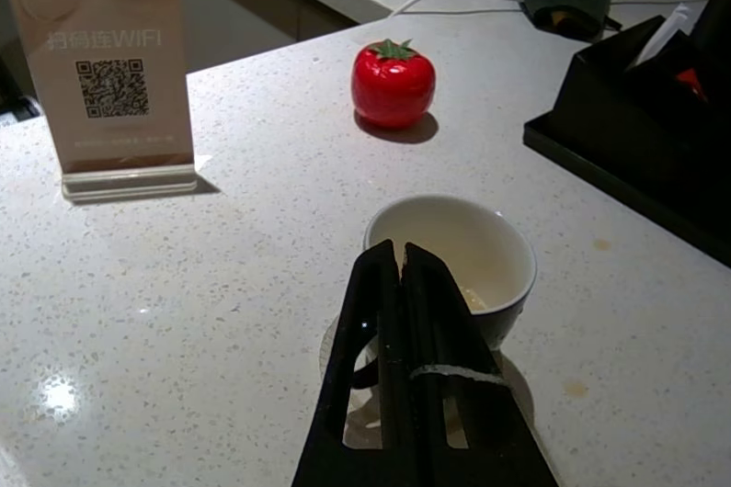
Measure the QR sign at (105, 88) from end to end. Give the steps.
Physical size ~ 4.4 cm
Edges: (81, 90), (145, 86)
Apparent size = sqrt((145 - 81)**2 + (90 - 86)**2) = 64 px
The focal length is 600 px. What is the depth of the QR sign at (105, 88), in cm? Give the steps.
Distance = focal length * physical size / apparent size = 600 * 4.4 / 64 = 41.2 cm
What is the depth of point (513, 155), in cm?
55.8
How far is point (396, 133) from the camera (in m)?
0.56
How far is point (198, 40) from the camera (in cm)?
120.4
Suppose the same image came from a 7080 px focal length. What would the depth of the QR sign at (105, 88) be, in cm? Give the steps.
Distance = focal length * physical size / apparent size = 7080 * 4.4 / 64 = 486.8 cm
